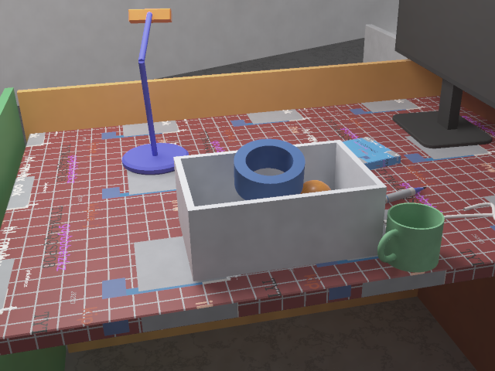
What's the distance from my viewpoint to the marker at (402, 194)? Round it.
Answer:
approximately 1.1 m
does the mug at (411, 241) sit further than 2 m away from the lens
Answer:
no
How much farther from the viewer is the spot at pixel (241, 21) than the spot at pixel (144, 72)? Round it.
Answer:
approximately 3.6 m
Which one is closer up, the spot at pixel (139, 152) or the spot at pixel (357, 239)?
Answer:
the spot at pixel (357, 239)
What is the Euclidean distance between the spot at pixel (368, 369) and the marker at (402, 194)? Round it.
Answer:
approximately 0.8 m
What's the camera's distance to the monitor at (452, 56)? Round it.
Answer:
approximately 1.3 m
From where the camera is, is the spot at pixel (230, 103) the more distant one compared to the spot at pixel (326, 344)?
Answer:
no
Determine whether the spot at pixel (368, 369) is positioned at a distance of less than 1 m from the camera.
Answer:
no
